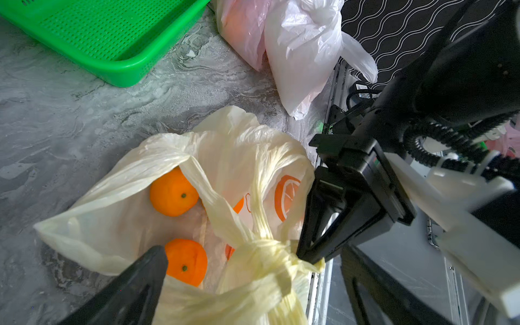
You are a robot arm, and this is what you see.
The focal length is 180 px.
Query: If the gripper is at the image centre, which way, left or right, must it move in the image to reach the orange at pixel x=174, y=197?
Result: Left.
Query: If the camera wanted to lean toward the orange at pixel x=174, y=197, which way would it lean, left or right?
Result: Left.
